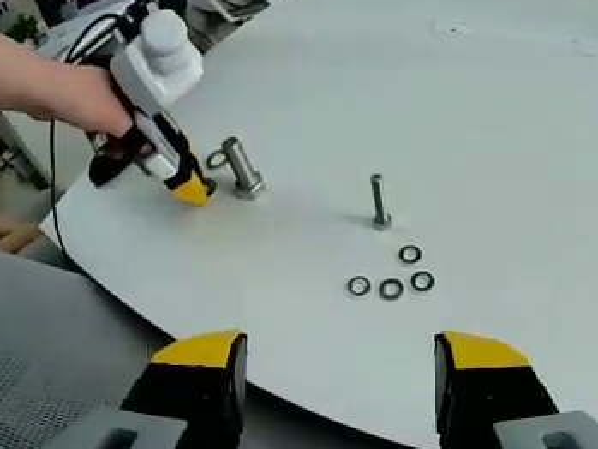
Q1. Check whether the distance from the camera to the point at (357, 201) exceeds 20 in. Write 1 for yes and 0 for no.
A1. 0

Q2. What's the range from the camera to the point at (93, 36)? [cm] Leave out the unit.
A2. 51.3

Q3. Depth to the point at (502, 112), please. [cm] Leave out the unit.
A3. 36.4

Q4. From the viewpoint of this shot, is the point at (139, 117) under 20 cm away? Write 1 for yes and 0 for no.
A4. 0

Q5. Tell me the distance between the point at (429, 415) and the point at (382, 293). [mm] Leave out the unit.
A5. 105

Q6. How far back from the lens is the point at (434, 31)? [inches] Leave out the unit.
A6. 20.6

